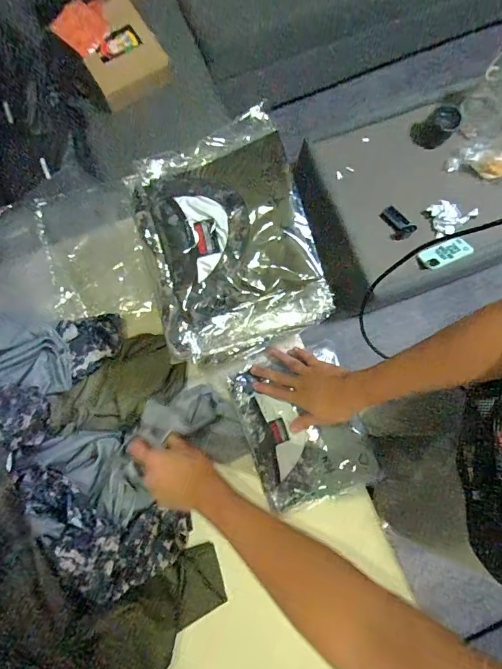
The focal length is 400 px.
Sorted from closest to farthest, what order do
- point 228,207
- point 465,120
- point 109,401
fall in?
point 228,207 < point 109,401 < point 465,120

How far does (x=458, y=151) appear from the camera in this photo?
1.26m

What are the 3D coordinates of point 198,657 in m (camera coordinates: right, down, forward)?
(-0.107, 0.653, 0.815)

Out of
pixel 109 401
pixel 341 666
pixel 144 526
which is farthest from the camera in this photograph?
pixel 109 401

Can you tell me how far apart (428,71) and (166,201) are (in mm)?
1925

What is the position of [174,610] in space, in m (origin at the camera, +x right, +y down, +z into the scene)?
(-0.115, 0.416, 0.607)

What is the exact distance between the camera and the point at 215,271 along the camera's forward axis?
18.60 inches

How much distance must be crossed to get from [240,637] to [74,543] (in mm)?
515

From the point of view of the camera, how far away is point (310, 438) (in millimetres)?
666

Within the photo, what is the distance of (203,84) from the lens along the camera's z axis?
1398 mm

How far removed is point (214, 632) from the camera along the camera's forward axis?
84.4 cm

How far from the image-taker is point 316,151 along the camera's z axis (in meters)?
1.26

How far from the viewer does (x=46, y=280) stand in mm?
717

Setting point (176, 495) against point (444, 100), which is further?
point (444, 100)

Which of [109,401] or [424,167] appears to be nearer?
[109,401]

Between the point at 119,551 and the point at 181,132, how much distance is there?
1.05m

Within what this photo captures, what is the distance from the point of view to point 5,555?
1.797 feet

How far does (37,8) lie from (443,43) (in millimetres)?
1536

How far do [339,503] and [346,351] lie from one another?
31.96 inches

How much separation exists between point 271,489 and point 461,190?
1.12 meters

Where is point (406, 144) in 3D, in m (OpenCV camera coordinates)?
(0.482, -0.591, 1.254)

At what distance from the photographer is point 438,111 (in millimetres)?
1213

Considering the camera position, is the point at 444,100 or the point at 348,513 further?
the point at 444,100
